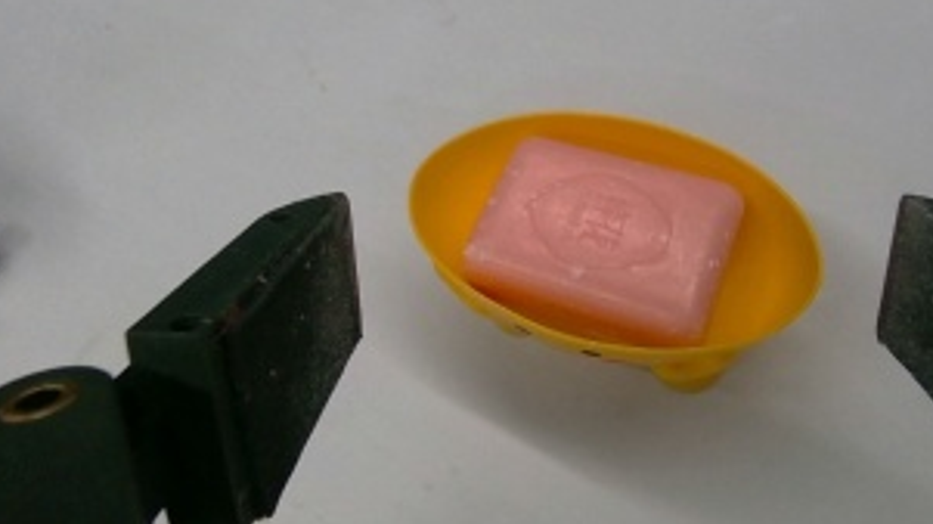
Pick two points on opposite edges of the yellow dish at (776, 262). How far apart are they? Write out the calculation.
True span ≈ 12.5 cm
Opposite edges: (419, 171), (806, 304)
Span in pixels = sqrt((806 - 419)^2 + (304 - 171)^2) = 409 px
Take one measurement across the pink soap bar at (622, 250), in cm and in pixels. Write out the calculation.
True span ≈ 7.2 cm
Opposite edges: (484, 213), (718, 276)
Span in pixels = sqrt((718 - 484)^2 + (276 - 213)^2) = 242 px
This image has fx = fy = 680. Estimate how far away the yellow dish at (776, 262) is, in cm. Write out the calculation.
Depth = focal length * true span / span in pixels = 680 * 12.5 / 409 = 20.8 cm
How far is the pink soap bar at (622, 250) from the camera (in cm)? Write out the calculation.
Depth = focal length * true span / span in pixels = 680 * 7.2 / 242 = 20.2 cm
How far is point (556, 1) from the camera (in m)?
0.33
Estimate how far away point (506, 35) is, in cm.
32.5
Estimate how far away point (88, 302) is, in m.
0.28
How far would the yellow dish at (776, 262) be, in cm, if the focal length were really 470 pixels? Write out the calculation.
Depth = focal length * true span / span in pixels = 470 * 12.5 / 409 = 14.4 cm
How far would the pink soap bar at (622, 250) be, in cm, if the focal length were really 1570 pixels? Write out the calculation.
Depth = focal length * true span / span in pixels = 1570 * 7.2 / 242 = 46.7 cm
